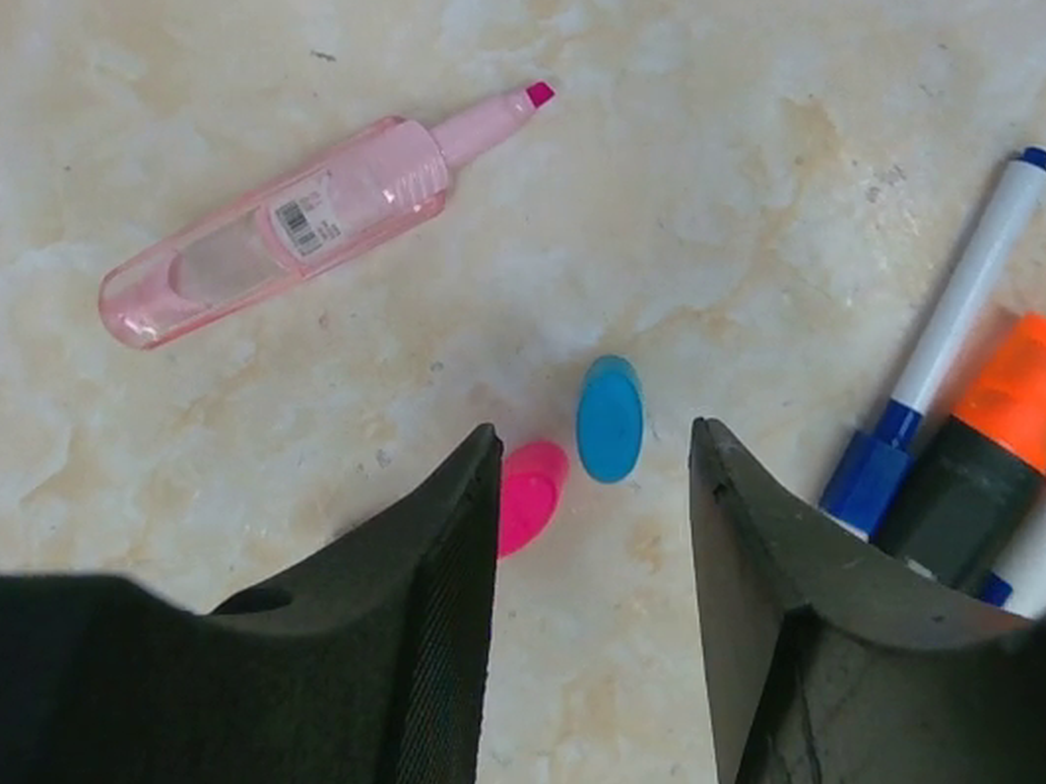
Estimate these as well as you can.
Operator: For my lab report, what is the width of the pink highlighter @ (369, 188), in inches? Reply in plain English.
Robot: About 1.0 in.
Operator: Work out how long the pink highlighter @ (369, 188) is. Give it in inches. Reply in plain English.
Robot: 4.6 in, roughly.
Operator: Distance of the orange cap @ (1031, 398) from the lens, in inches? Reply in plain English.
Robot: That's 8.0 in.
